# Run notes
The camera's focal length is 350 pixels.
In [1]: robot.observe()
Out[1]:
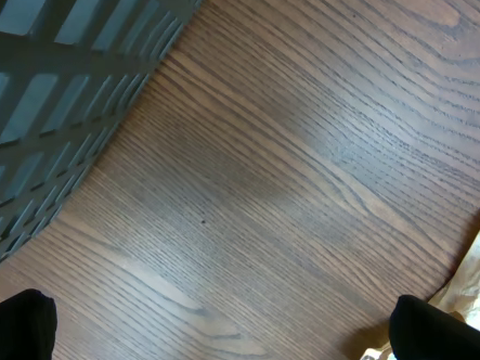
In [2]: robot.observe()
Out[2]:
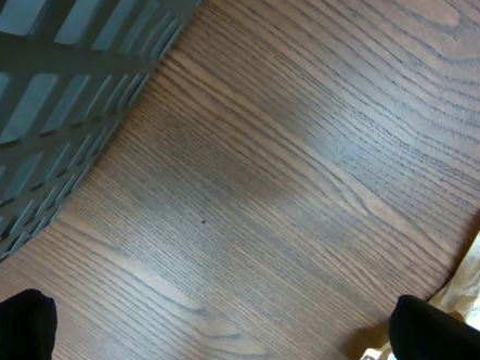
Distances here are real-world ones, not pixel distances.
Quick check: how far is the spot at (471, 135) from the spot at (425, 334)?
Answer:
21.5 cm
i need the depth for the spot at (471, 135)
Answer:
25.1 cm
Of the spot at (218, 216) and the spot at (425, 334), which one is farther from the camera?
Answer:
The spot at (218, 216)
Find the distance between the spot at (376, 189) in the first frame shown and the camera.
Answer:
26.5 cm
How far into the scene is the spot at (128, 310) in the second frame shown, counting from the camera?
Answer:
31.0 cm
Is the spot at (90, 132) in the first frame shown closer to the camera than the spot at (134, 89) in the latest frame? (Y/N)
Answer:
Y
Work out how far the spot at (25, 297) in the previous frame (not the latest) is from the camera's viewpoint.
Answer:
8.3 cm
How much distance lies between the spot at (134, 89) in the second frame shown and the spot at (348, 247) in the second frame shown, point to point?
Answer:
19.6 cm
